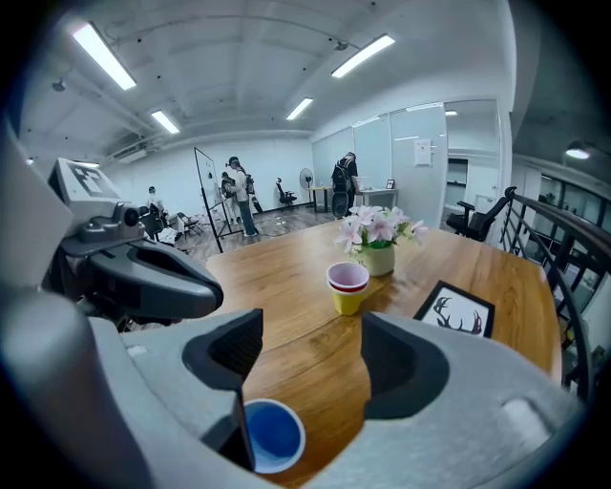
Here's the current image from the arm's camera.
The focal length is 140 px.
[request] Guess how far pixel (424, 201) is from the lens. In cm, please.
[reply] In camera coordinates, pixel (424, 201) has a depth of 228.9cm.
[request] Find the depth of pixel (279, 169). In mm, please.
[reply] The depth of pixel (279, 169) is 4857mm.
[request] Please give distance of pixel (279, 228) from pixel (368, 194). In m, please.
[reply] The vector from pixel (279, 228) to pixel (368, 194) has a length of 2.124m.
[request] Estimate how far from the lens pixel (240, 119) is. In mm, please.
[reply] Pixel (240, 119) sits 3570mm from the camera.
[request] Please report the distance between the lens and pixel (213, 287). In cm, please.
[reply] Pixel (213, 287) sits 9.9cm from the camera.
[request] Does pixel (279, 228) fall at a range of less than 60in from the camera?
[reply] Nope
